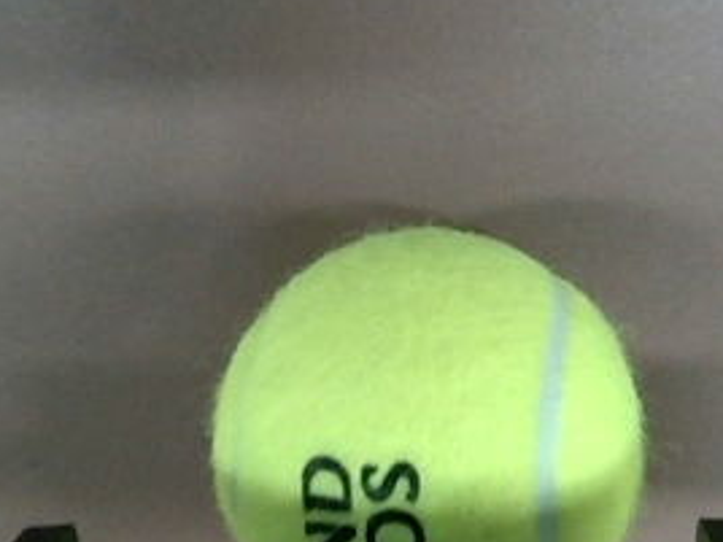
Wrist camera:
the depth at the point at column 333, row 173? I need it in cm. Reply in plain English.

The point at column 333, row 173 is at a depth of 19.3cm.

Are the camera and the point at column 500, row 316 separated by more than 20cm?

Nope

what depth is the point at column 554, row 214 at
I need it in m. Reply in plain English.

In camera coordinates, the point at column 554, row 214 has a depth of 0.191m.

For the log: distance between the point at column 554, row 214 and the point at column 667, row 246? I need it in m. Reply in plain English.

A string stretched from the point at column 554, row 214 to the point at column 667, row 246 would measure 0.022m.

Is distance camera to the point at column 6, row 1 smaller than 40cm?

Yep

